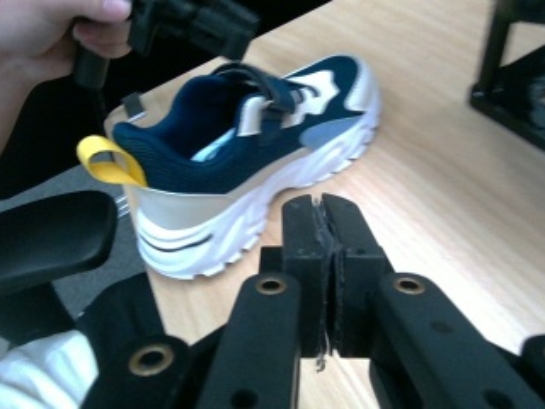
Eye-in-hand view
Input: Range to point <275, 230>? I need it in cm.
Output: 26.7
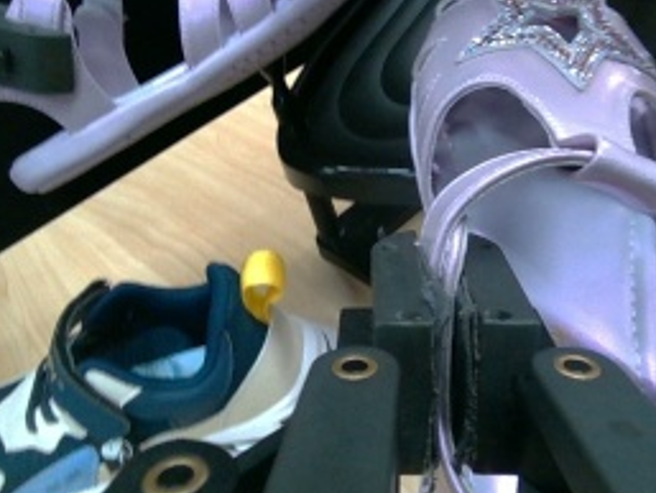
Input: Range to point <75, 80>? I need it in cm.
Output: 22.1
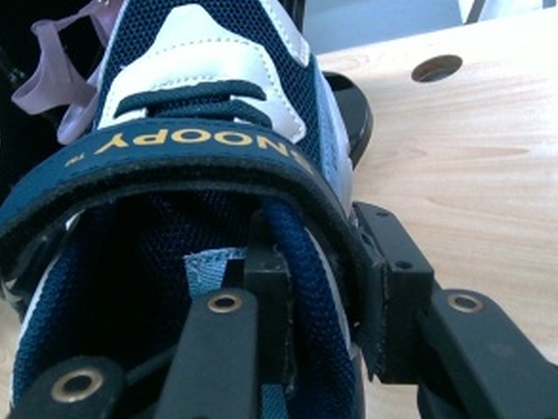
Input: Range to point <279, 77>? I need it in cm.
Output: 11.8
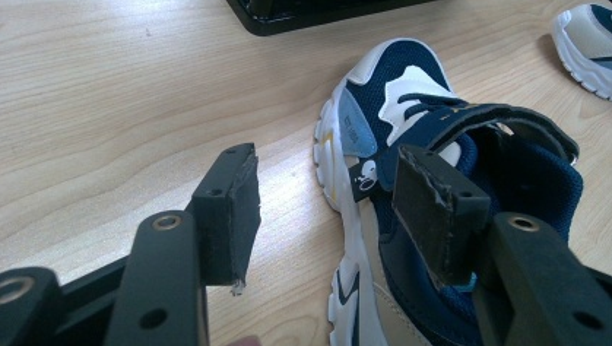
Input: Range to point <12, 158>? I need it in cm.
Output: 15.7
